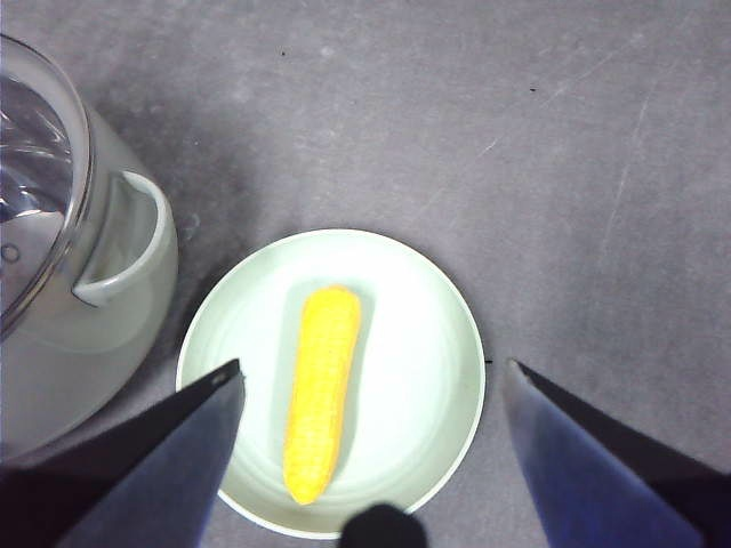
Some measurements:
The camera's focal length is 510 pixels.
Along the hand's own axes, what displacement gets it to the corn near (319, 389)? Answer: 3.4 cm to the left, 11.0 cm down, 15.5 cm forward
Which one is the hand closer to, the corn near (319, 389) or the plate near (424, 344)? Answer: the corn
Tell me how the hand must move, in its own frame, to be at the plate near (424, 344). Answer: 3.6 cm to the right, 10.6 cm down, 20.5 cm forward
